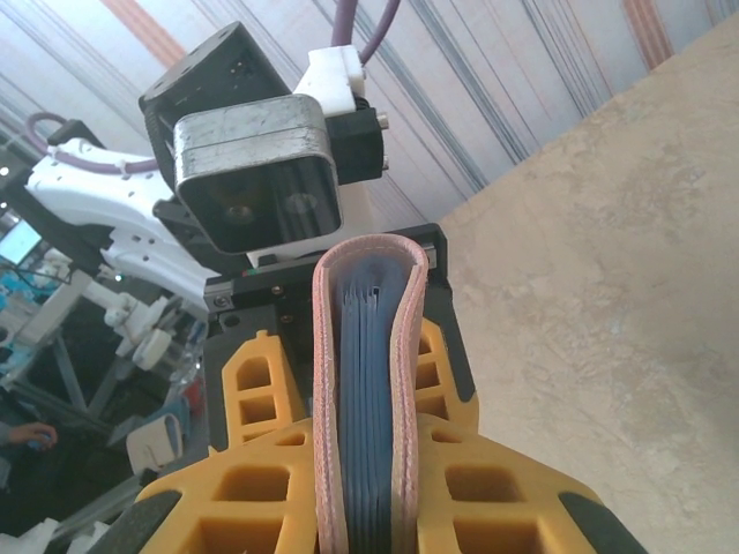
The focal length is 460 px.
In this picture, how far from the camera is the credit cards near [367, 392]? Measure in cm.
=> Its depth is about 7.5 cm.
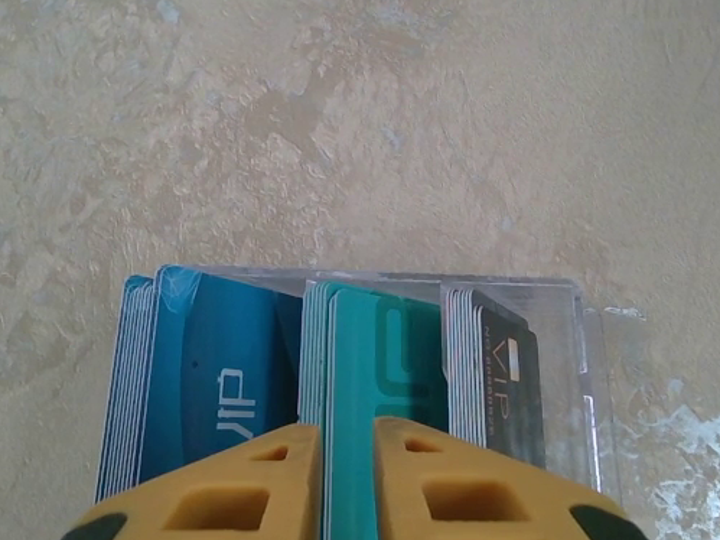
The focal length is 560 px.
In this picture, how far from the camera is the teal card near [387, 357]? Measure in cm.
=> Its depth is about 14.1 cm.
